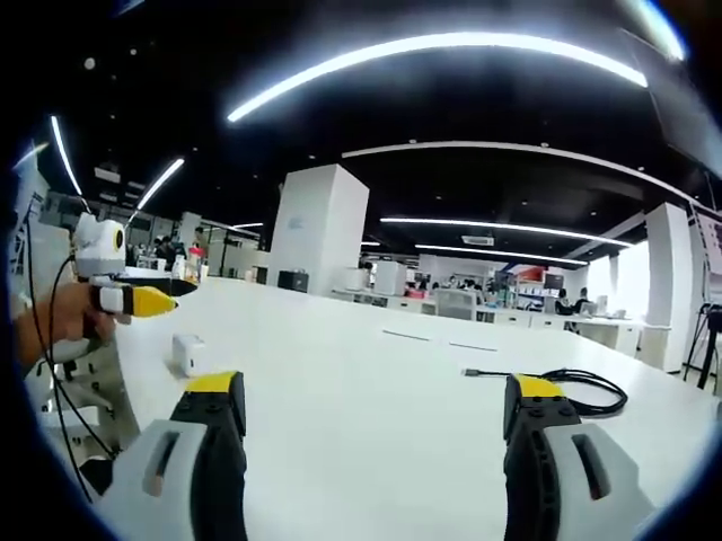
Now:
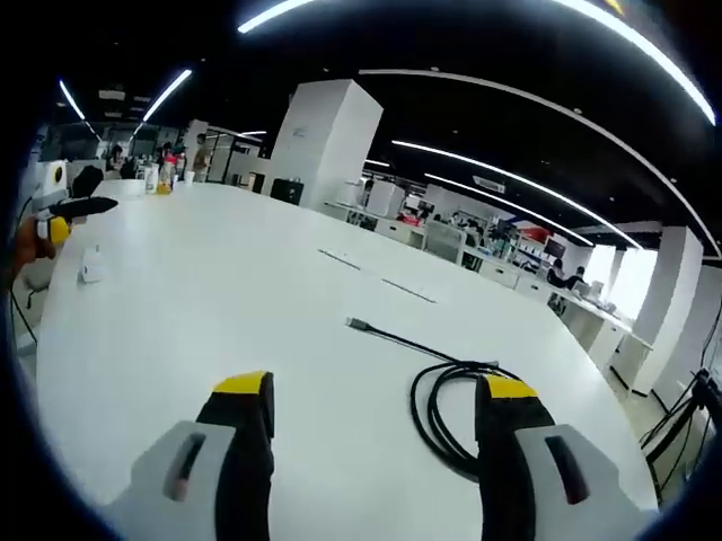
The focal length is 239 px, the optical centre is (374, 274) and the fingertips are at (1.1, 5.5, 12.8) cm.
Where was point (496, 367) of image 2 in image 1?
[572, 370]
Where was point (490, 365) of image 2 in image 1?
[566, 370]
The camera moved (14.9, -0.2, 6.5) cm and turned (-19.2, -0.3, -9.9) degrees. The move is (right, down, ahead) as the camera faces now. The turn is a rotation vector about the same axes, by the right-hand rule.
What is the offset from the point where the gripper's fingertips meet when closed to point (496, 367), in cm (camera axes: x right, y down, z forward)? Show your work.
Match in image 1: (572, 370)
Lens distortion: too large to triangulate
Estimated depth: about 24.8 cm
Right of the camera: about 15.0 cm
Down from the camera: about 11.4 cm
From the fingertips = (right, down, depth) - fingertips = (15.0, 11.4, 24.8) - (1.1, 5.5, 12.8) = (13.9, 5.9, 12.0) cm
Is that point where the fingertips would close? no
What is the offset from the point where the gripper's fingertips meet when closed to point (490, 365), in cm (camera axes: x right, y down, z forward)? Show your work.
Match in image 1: (566, 370)
Lens distortion: too large to triangulate
Estimated depth: about 25.2 cm
Right of the camera: about 14.2 cm
Down from the camera: about 11.2 cm
From the fingertips = (right, down, depth) - fingertips = (14.2, 11.2, 25.2) - (1.1, 5.5, 12.8) = (13.1, 5.7, 12.4) cm
Is that point where the fingertips would close? no
